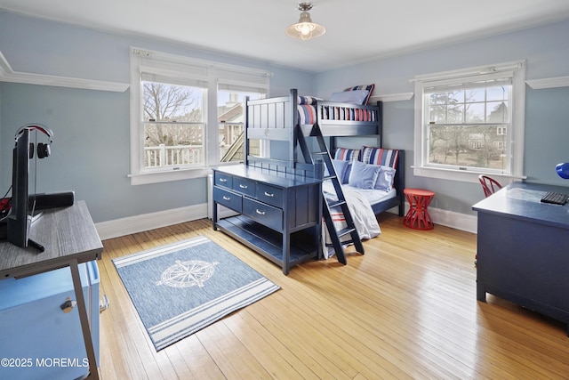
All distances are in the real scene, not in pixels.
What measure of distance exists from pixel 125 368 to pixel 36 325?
573mm

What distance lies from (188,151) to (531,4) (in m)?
4.10

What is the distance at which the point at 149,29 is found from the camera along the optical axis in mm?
3447

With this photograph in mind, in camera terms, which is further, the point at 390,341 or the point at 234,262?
the point at 234,262

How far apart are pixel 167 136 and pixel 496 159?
13.9ft

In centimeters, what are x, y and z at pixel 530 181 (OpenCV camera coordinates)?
(280, -10, 349)

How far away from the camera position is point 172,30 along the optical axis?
11.4ft

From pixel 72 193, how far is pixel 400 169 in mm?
4039

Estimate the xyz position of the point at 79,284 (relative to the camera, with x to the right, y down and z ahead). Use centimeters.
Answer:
(-92, 42, 138)

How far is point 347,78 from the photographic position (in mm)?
5195

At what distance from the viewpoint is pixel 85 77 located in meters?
3.38

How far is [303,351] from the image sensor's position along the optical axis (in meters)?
1.87

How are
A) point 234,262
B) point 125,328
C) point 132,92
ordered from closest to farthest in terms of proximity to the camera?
point 125,328 < point 234,262 < point 132,92

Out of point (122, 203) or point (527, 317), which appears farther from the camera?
point (122, 203)

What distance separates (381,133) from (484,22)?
6.19 ft

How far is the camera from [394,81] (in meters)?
4.57

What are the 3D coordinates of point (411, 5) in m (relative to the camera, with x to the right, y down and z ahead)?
(1.17, -1.69, 2.81)

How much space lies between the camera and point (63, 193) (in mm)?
2098

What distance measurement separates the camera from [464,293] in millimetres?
2520

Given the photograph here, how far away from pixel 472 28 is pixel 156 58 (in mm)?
3736

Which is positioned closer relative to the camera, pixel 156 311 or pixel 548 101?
pixel 156 311

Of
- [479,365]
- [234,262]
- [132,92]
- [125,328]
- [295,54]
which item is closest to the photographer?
[479,365]

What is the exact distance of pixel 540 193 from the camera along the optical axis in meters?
2.79
